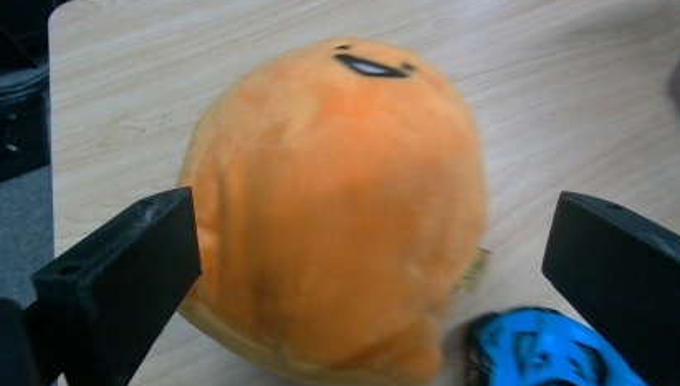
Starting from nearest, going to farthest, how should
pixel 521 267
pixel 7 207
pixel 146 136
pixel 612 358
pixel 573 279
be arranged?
pixel 573 279, pixel 612 358, pixel 521 267, pixel 146 136, pixel 7 207

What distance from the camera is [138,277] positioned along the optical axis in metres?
0.07

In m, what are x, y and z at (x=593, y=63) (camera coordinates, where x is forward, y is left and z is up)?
(0.262, -0.186, 0.095)

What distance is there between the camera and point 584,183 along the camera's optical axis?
0.21 meters

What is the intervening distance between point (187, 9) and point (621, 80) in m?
0.36

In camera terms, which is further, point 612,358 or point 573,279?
point 612,358

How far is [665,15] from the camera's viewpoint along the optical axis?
0.28 meters

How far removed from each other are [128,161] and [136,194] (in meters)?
0.03

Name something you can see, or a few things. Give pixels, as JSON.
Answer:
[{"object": "plush", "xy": [340, 216]}]

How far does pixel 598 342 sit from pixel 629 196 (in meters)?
0.10

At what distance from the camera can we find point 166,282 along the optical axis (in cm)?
7.3

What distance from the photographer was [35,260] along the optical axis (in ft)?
3.05

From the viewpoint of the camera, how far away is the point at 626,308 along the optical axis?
0.07m

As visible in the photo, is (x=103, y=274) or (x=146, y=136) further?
(x=146, y=136)

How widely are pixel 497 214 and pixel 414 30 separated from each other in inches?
6.67

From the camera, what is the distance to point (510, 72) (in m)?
0.26

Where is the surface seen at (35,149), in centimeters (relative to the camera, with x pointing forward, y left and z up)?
(108.0, 93.0, 13.2)

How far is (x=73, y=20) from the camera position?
329 mm
